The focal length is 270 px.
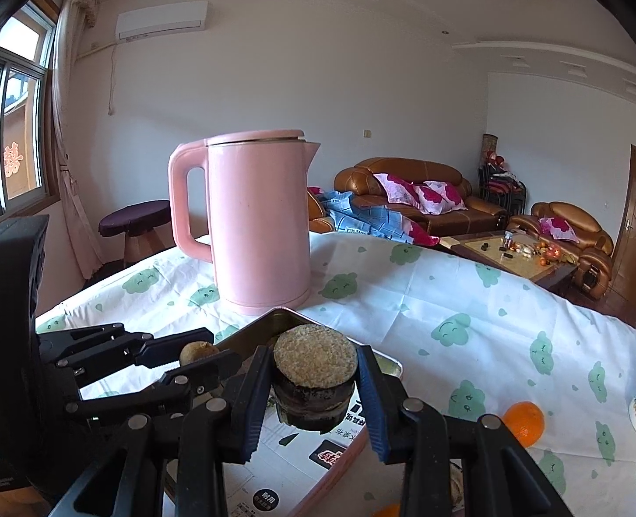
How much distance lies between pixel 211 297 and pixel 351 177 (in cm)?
235.7

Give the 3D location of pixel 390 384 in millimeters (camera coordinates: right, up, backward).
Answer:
(27, -45, -87)

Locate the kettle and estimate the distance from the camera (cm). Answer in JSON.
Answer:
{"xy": [261, 223], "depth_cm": 30.2}

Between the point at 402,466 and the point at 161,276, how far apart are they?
421 mm

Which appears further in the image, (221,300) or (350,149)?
(350,149)

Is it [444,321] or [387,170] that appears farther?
[387,170]

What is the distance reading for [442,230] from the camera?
7.467 feet

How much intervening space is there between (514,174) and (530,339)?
437.3cm

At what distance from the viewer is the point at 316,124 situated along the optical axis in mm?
2421

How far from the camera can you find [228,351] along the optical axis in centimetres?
14.8

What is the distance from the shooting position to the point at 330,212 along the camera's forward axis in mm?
1350

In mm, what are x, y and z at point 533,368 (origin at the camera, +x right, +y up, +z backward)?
(278, -131, -239)

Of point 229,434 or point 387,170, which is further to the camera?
point 387,170

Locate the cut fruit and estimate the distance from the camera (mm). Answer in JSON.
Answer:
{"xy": [315, 355], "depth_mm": 108}

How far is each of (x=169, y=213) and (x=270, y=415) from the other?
6.113 feet

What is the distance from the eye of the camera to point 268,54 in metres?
1.935

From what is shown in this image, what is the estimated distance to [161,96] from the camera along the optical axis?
1.673 meters

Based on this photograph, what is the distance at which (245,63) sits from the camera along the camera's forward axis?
1884 mm

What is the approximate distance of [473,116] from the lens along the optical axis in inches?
130.21

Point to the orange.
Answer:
[524,423]
